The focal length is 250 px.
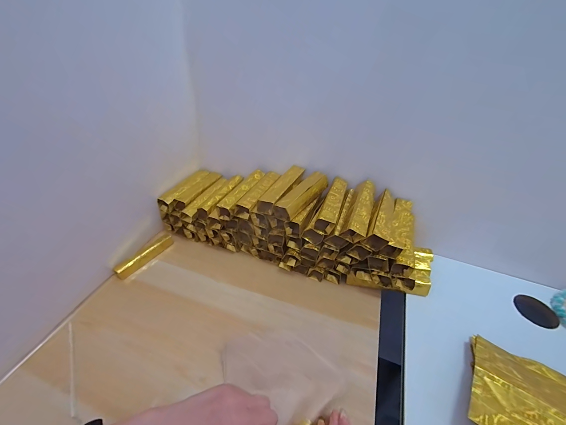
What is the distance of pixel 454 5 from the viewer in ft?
2.73

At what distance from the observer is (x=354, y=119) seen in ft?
3.56

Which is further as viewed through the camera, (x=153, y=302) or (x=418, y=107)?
(x=418, y=107)

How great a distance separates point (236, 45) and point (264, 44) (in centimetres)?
10.7

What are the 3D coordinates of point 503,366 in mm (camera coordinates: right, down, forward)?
(281, 197, 321)

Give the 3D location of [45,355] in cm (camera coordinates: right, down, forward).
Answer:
(-33.2, 20.0, 34.8)

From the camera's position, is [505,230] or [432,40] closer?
[505,230]

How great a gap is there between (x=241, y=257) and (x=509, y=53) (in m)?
1.02

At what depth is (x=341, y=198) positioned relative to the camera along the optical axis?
43.2 cm

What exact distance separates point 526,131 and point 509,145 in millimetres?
52

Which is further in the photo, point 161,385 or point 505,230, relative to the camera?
point 505,230

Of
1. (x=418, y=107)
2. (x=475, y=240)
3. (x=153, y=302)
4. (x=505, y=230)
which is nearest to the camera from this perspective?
(x=153, y=302)

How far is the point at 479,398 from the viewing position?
0.28 m

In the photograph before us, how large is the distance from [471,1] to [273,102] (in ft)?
2.31

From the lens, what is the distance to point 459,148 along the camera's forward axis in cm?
92.0

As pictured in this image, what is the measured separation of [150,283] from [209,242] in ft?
0.42

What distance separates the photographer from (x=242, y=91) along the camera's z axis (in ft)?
2.91

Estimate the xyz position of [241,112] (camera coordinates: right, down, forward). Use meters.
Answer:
(-0.155, -0.368, 0.929)

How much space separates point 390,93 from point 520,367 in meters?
0.97

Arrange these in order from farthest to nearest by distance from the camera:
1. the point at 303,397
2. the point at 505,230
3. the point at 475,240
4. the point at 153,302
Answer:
1. the point at 475,240
2. the point at 505,230
3. the point at 153,302
4. the point at 303,397

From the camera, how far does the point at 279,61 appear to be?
36.09 inches

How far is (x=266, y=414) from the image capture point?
26.8cm

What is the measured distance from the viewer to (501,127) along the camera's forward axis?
0.82 m
